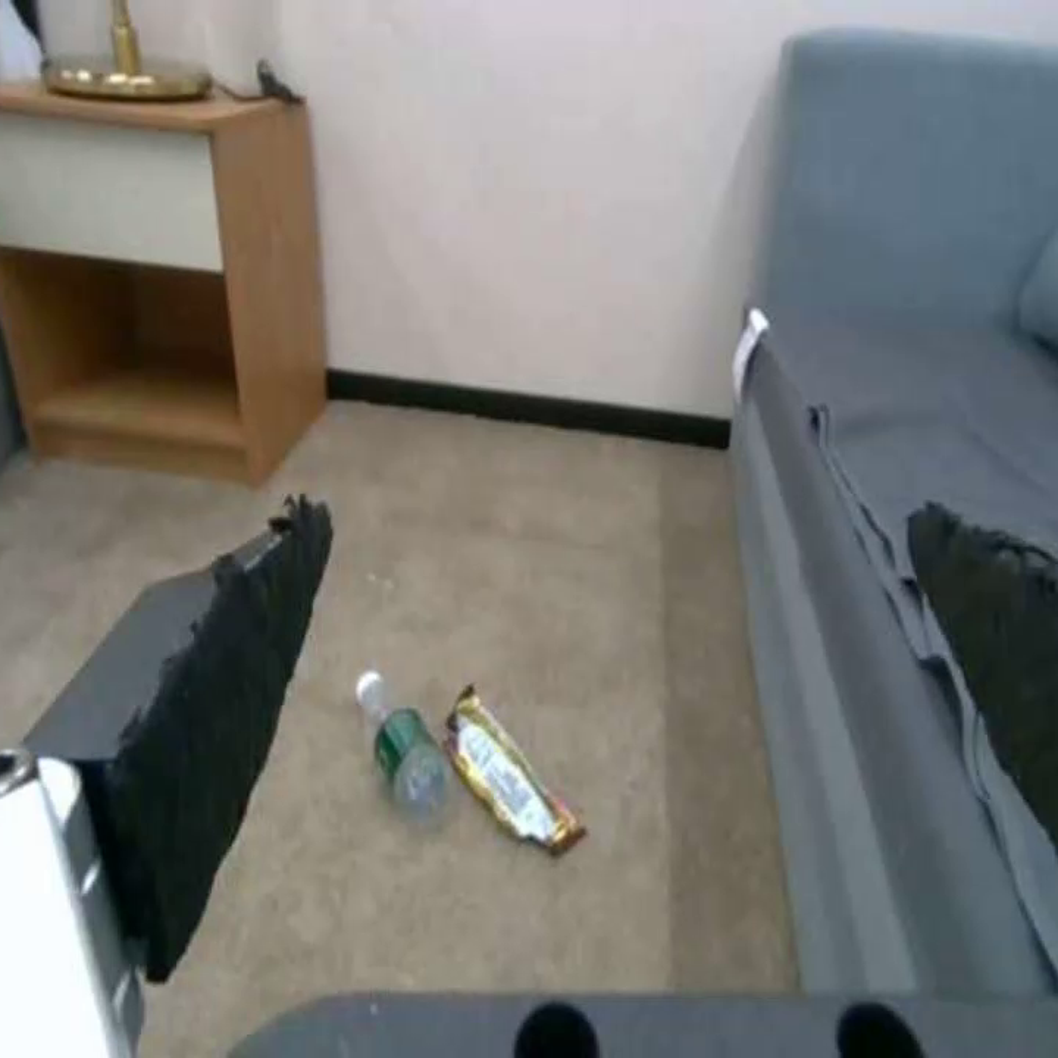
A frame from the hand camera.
Q: For a two-finger grasp, how wide is the bottle (m)? Round it. Reply in plain English.
A: I'd estimate 0.06 m.
